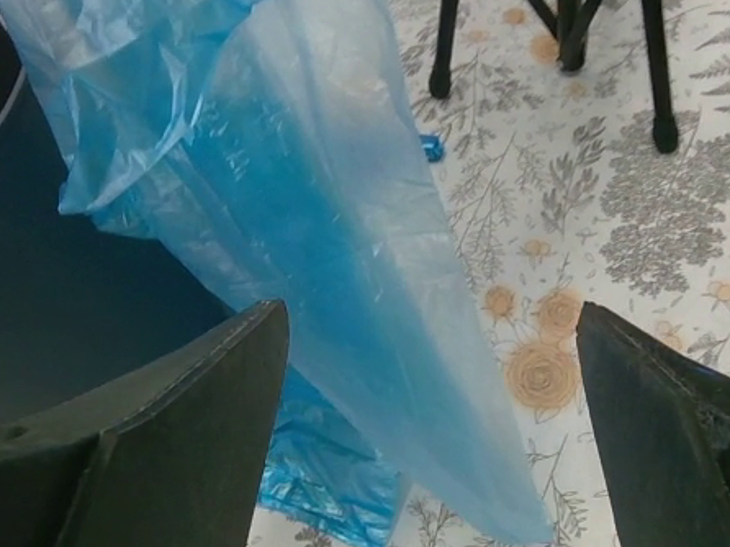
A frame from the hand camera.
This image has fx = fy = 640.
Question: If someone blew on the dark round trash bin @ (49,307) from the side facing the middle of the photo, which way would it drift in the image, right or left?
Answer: Left.

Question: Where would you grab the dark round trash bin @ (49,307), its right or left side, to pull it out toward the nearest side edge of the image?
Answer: Left.

